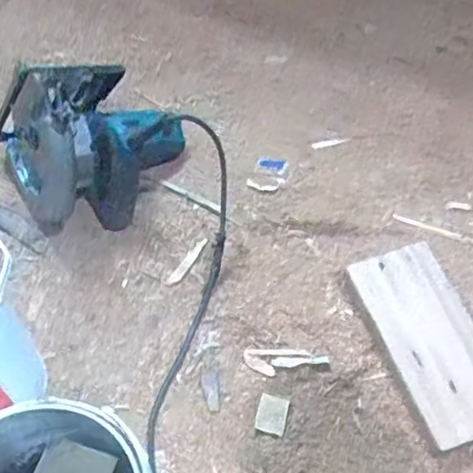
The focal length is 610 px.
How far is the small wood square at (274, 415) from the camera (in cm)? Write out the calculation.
Opposite edges: (276, 396), (267, 435)
Real span ~ 4.5 cm
Span in pixels = sqrt((276 - 267)**2 + (435 - 396)**2) = 40 px
Depth = focal length * real span / span in pixels = 610 * 4.5 / 40 = 68.6 cm
